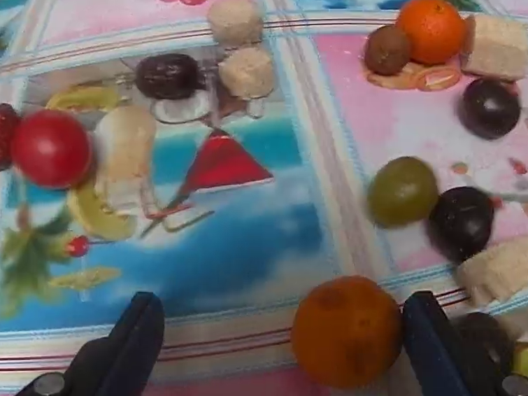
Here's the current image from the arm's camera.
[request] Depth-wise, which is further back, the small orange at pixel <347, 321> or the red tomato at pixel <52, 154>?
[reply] The red tomato.
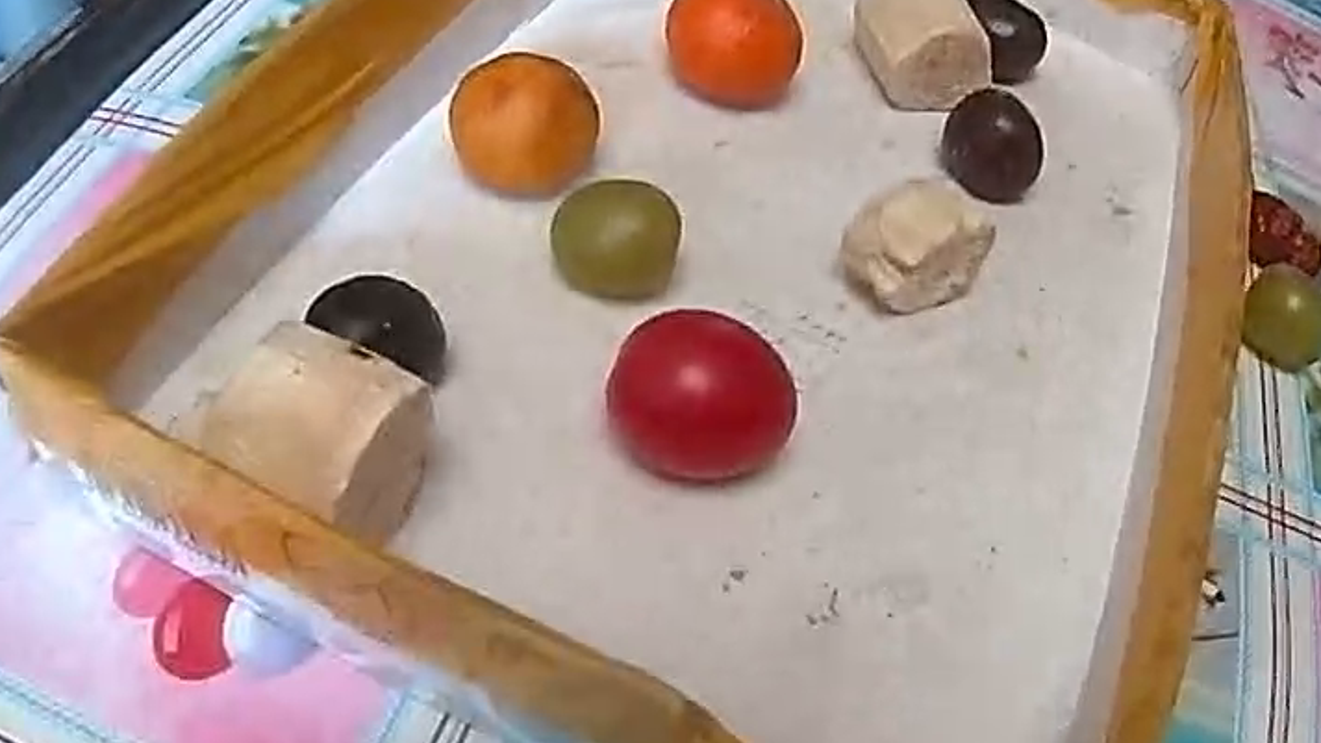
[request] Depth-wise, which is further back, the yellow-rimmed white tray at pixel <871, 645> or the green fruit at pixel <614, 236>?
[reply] The green fruit.
